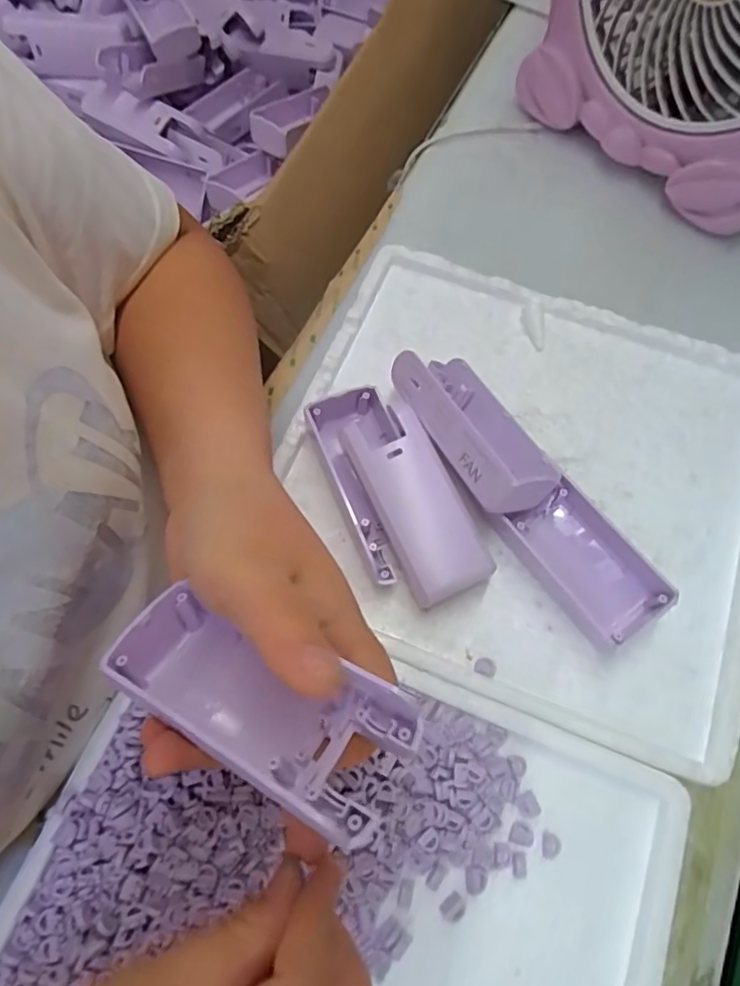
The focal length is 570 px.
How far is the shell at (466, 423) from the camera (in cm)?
31.1
